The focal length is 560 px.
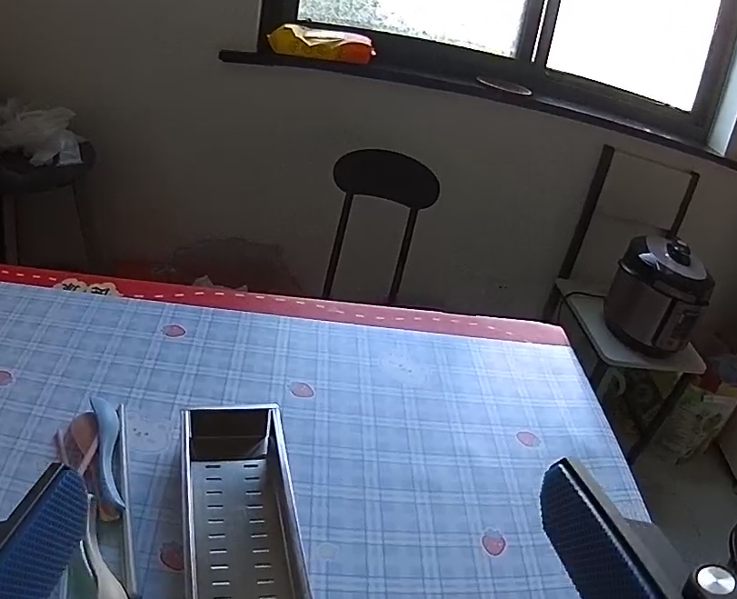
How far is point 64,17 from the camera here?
1.113 m

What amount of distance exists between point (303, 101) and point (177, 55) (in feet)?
1.098

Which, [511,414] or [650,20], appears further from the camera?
[650,20]

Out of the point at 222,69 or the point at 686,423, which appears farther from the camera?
the point at 686,423

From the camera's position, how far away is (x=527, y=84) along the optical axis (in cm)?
145.4

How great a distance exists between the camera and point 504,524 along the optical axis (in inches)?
20.60

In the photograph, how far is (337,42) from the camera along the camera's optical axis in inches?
48.48

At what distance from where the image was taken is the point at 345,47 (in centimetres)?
123.7

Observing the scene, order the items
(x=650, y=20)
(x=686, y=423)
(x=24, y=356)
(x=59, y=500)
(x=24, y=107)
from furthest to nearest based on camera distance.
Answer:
(x=686, y=423) > (x=650, y=20) > (x=24, y=107) > (x=24, y=356) > (x=59, y=500)

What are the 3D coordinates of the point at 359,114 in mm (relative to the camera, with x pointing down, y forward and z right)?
(-461, 1342, -17)

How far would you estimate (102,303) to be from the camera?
2.260 feet

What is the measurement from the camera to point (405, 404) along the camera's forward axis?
2.113 ft

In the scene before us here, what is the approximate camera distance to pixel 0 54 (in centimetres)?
112.7

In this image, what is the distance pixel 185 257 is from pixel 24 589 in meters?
1.442

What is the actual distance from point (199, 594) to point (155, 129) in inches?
47.15

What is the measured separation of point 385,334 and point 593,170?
1.046m

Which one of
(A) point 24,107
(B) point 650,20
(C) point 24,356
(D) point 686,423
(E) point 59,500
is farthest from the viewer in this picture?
(D) point 686,423

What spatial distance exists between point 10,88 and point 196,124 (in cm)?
53.7

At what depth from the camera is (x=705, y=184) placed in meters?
1.518

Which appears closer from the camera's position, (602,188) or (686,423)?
(602,188)

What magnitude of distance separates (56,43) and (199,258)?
27.63 inches

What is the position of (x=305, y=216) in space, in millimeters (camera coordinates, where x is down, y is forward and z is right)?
(-221, 1475, -165)

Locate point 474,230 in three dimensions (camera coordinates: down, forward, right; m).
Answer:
(-0.194, 1.557, 0.302)
